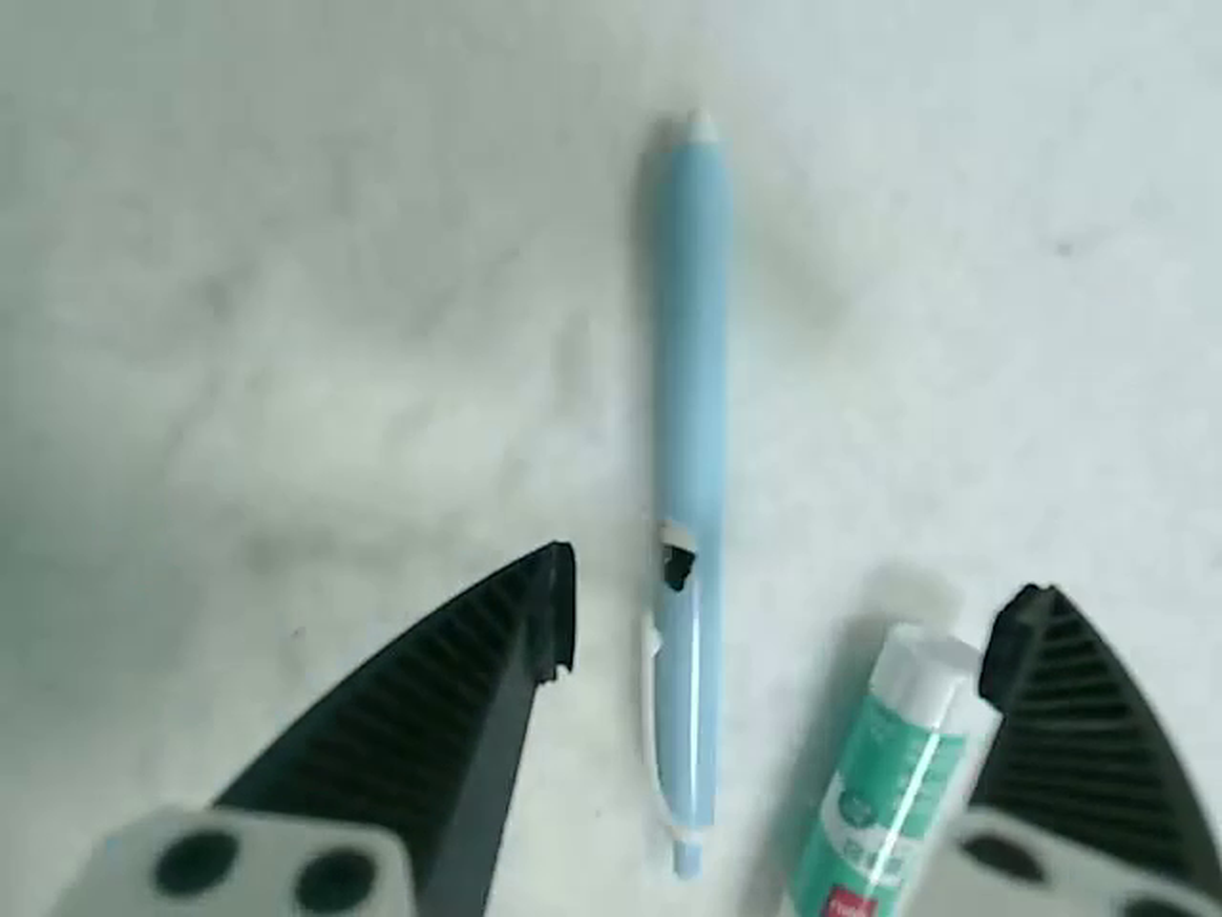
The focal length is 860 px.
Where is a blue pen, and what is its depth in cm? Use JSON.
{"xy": [690, 384], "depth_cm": 17.4}
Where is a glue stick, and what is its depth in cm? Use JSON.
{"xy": [892, 774], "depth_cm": 17.9}
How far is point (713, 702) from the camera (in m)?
0.188
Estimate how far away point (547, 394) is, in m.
0.177
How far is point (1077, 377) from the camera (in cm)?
17.9
